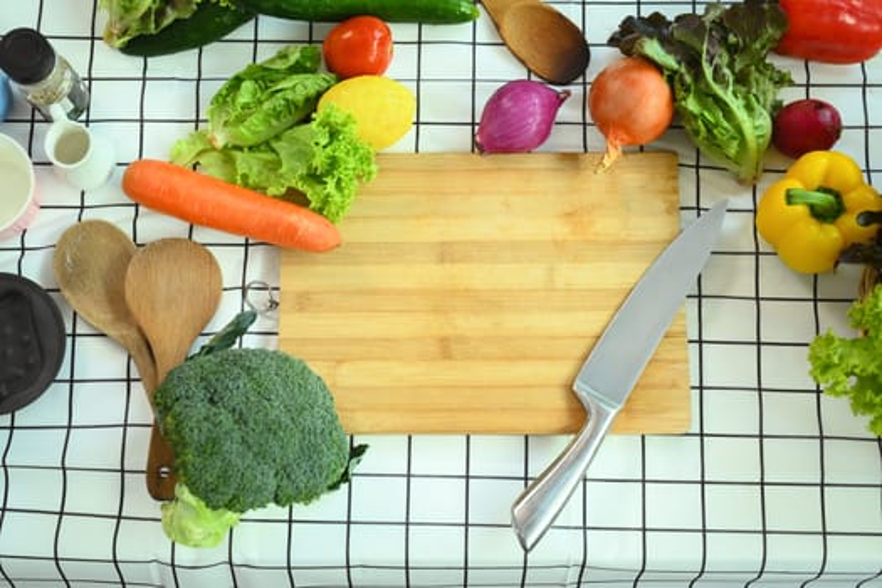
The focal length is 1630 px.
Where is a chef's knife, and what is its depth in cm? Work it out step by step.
Position in the image: (619, 368)
Edges: (521, 543), (723, 200)
Apparent size = √((723 - 521)² + (543 - 200)²) = 398 px
Actual size ≈ 35.4 cm
Distance = focal length × actual size / apparent size = 1630 × 35.4 / 398 = 145.0 cm
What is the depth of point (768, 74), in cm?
150.0
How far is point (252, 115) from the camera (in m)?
1.485
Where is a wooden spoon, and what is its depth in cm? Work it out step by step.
Position in the image: (172, 323)
Edges: (158, 498), (175, 239)
Apparent size = √((175 - 158)² + (498 - 239)²) = 260 px
Actual size ≈ 23.5 cm
Distance = focal length × actual size / apparent size = 1630 × 23.5 / 260 = 147.3 cm
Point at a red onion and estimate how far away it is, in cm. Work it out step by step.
Position in the image: (518, 116)
Edges: (476, 145), (568, 91)
Apparent size = √((568 - 476)² + (145 - 91)²) = 107 px
Actual size ≈ 9.8 cm
Distance = focal length × actual size / apparent size = 1630 × 9.8 / 107 = 149.3 cm
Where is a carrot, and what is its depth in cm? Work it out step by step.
Position in the image: (227, 207)
Edges: (123, 175), (340, 241)
Apparent size = √((340 - 123)² + (241 - 175)²) = 227 px
Actual size ≈ 20.6 cm
Distance = focal length × actual size / apparent size = 1630 × 20.6 / 227 = 147.9 cm
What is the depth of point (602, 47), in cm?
155.6
